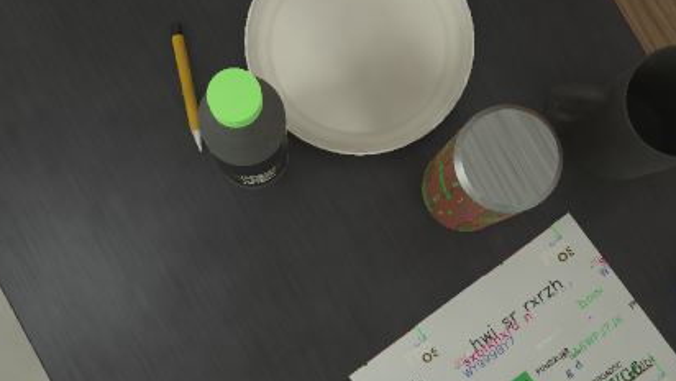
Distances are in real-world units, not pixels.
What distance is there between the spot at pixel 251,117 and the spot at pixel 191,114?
0.162 m
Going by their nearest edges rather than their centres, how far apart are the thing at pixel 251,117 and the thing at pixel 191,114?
0.012 m
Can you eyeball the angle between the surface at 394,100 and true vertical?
90°
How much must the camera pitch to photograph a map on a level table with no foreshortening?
9°
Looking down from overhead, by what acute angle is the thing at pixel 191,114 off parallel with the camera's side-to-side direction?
78°
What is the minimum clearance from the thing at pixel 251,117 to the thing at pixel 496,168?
0.103 m
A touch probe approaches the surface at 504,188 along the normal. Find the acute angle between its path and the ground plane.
90°
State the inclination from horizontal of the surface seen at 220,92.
0°
